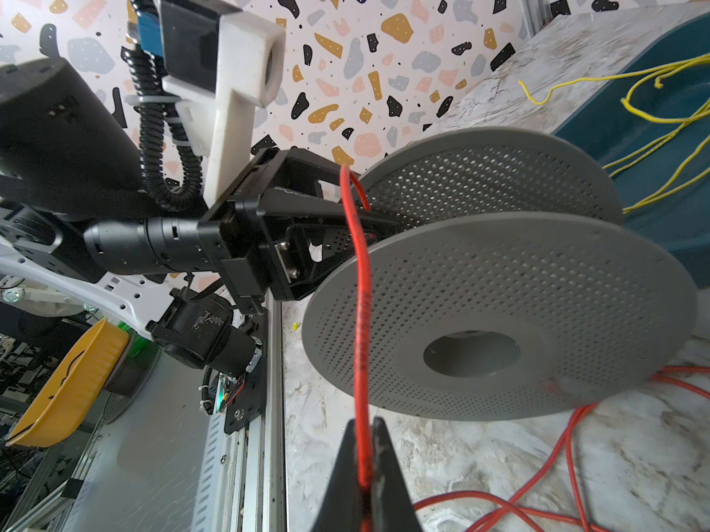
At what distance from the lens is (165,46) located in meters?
0.131

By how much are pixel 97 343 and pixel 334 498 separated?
81.8cm

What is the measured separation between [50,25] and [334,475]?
0.753m

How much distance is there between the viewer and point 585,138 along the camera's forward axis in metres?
0.293

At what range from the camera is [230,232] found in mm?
160

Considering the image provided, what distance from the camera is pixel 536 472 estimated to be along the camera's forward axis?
20.5 centimetres

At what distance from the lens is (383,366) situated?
0.609 ft

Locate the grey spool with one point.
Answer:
(499, 313)

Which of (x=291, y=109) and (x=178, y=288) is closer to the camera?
(x=178, y=288)

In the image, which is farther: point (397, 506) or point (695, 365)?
point (695, 365)

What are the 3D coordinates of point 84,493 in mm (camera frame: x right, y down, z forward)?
(-509, 401, 587)

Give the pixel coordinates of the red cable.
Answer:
(363, 302)

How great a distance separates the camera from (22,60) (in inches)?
19.77

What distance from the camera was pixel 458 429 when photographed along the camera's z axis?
251 millimetres

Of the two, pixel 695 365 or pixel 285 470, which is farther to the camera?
pixel 285 470

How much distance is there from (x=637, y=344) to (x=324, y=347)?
0.162m

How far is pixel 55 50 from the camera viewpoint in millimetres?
505

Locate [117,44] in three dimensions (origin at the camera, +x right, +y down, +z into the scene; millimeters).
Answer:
(-399, -349, 515)

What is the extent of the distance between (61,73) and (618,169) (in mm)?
424
